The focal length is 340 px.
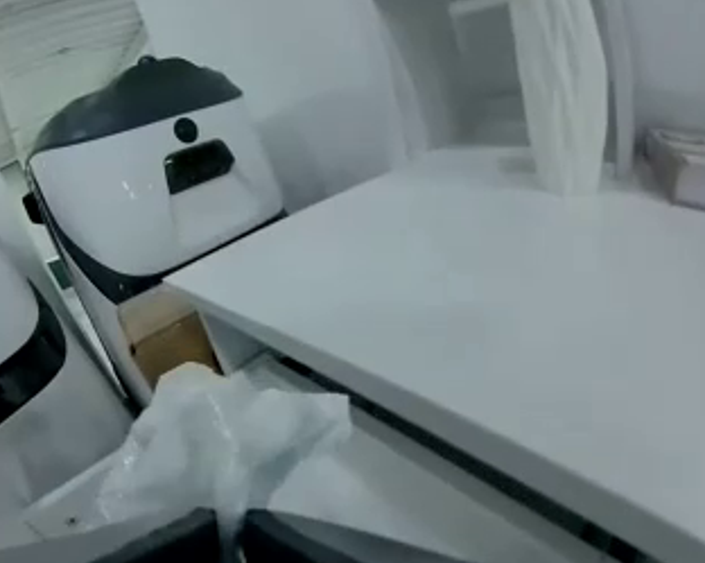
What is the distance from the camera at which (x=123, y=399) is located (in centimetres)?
67.8

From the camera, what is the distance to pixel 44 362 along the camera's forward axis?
48.9 cm

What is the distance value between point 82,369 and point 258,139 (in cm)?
70.9

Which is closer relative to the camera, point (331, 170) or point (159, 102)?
point (159, 102)

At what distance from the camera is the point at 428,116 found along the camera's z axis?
1.744 feet

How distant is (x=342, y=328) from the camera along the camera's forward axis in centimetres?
17.7

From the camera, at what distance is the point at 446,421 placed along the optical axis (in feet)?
0.399

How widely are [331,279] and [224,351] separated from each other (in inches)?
6.99

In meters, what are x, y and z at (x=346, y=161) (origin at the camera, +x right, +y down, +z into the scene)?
(-0.006, -0.310, 0.907)

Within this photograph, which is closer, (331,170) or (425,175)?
(425,175)

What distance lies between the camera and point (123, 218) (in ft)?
1.919

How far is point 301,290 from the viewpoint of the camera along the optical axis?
22.3 cm

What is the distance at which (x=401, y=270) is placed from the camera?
0.741 feet

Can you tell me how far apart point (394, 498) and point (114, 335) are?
74.7cm

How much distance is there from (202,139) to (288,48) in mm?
396

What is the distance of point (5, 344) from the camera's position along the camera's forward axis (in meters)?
0.418

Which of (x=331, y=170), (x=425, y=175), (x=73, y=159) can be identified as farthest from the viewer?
(x=331, y=170)

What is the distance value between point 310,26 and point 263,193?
442 mm

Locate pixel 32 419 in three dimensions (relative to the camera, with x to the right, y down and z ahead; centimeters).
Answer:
(-61.5, 26.1, 43.6)

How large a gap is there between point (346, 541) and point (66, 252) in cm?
88.8

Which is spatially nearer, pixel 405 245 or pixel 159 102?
pixel 405 245

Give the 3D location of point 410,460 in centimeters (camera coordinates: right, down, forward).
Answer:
(4.8, 12.7, 23.7)

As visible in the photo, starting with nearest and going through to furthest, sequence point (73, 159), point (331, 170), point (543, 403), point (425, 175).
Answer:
point (543, 403), point (425, 175), point (73, 159), point (331, 170)
